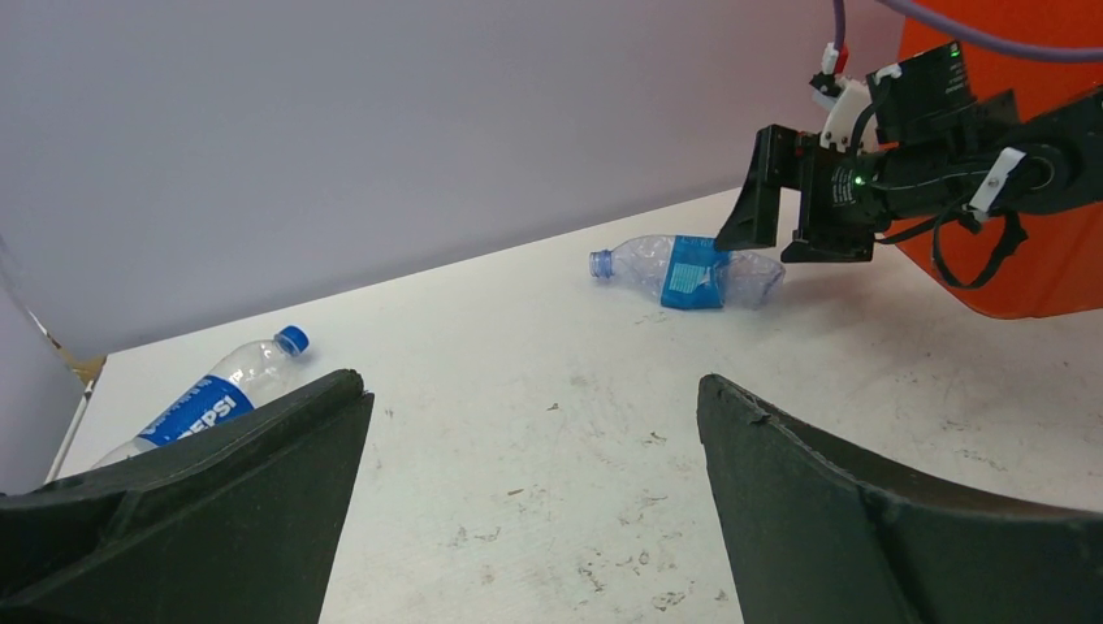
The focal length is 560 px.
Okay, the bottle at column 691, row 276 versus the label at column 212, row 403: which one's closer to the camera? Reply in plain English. The label, it seems.
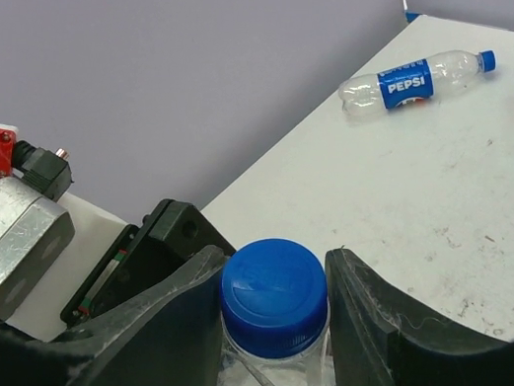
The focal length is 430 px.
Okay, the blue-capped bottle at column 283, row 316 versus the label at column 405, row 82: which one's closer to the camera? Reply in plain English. The blue-capped bottle, it seems.
